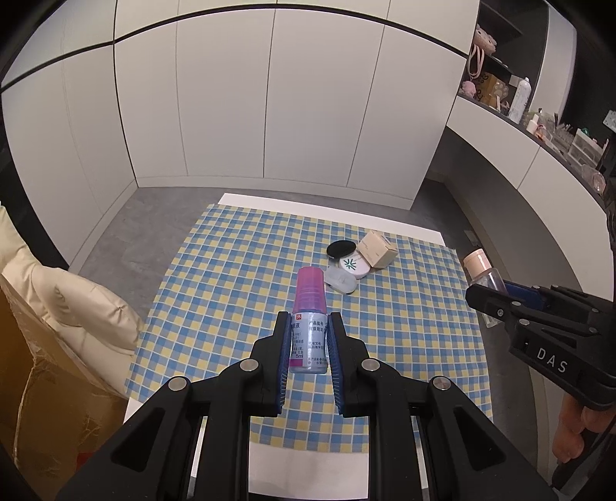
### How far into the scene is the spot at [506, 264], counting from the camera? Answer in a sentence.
The spot at [506, 264] lies at roughly 42.1 inches from the camera.

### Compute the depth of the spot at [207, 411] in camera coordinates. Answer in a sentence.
The camera sees the spot at [207, 411] at a depth of 2.4 inches.

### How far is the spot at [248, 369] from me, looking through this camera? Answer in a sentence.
From where the picture was taken, the spot at [248, 369] is about 2.8 inches away.

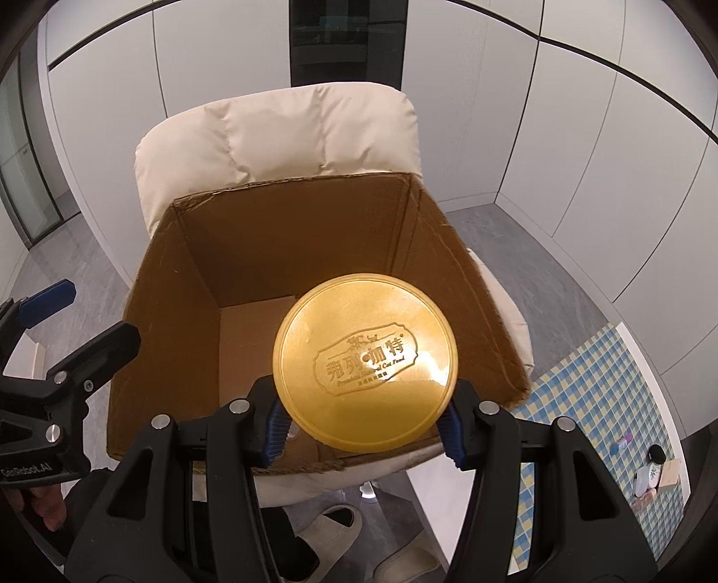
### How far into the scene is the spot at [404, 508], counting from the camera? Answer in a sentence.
The spot at [404, 508] lies at roughly 21.8 inches from the camera.

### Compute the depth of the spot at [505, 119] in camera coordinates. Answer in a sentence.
The camera sees the spot at [505, 119] at a depth of 40.3 inches.

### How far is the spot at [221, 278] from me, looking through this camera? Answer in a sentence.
From where the picture was taken, the spot at [221, 278] is about 14.4 inches away.

